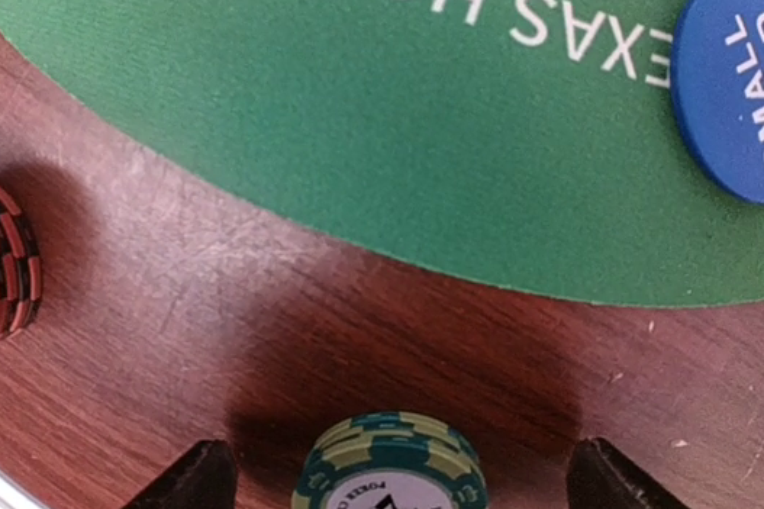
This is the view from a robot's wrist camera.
### Shift needed to aim at the blue button, excluding any forward motion (centimetres)?
6.9 cm right, 8.3 cm up

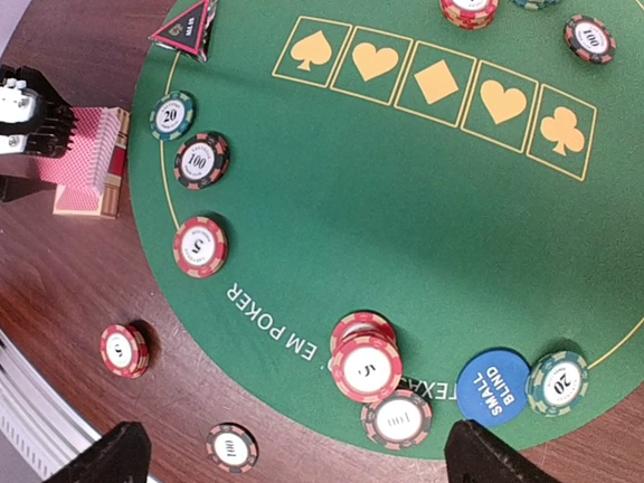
### Shift needed to aim at the triangular marker, excluding any forward motion (centimetres)?
8.9 cm left, 13.8 cm up

